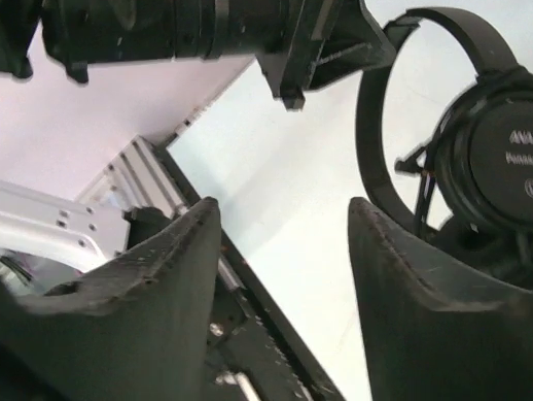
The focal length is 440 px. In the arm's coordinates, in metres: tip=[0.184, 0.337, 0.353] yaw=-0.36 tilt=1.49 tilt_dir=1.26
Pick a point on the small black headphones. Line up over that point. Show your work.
Small black headphones: at (506, 154)
Where the gripper would land: (466, 357)
Offset right in the image ≈ 0.073 m
Offset up in the image ≈ 0.047 m
Image right, in the arm's axes = (cos(yaw), sin(yaw)) = (cos(-0.36), sin(-0.36)) = (0.936, -0.352)
Image up, in the arm's axes = (-sin(yaw), cos(yaw)) = (0.352, 0.936)
Move = offset right · image right + offset up · image up = 0.073 · (0.936, -0.352) + 0.047 · (0.352, 0.936) = (0.085, 0.018) m
Goal = tip + move = (0.184, 0.337) + (0.085, 0.018) = (0.269, 0.355) m
Distance to move = √(0.085² + 0.018²) = 0.087 m
Lined up already (within 0.02 m)? 0.087 ≥ 0.02, so no
